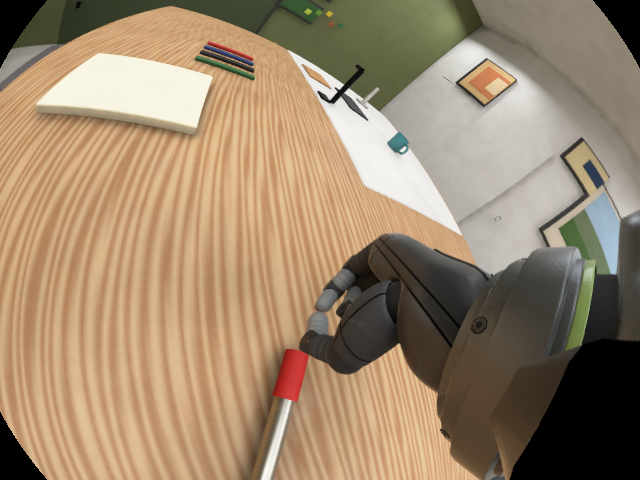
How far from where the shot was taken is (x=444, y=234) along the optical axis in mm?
733

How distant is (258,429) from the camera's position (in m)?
0.115

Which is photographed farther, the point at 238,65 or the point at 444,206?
the point at 444,206

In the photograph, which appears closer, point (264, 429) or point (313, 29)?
point (264, 429)

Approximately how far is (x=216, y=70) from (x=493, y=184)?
240.2cm

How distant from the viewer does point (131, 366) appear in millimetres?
86

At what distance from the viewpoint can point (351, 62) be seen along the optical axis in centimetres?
210.2

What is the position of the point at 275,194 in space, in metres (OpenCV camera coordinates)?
(-0.053, -0.054, 0.255)

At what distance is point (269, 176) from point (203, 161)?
86 mm

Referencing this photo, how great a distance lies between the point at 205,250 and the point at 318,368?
144mm

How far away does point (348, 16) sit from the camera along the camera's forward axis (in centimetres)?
151.2

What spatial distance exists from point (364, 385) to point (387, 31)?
3.191 m

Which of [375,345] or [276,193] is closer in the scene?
[375,345]

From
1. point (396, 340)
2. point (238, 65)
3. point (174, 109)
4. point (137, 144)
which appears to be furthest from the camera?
point (238, 65)

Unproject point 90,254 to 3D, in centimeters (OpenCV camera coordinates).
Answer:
(-16.7, 1.1, 9.6)

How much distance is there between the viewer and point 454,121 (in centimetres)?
202.9

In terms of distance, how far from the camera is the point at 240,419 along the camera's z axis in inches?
4.43

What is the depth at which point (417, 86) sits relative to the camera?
7.859 feet

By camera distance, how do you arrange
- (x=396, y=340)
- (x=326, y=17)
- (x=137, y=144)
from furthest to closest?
(x=326, y=17), (x=137, y=144), (x=396, y=340)

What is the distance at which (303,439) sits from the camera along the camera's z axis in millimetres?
127

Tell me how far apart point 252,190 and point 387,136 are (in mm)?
959

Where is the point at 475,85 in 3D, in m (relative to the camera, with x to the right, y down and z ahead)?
(1.881, -1.869, 1.699)

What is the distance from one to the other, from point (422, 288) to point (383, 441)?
237 millimetres
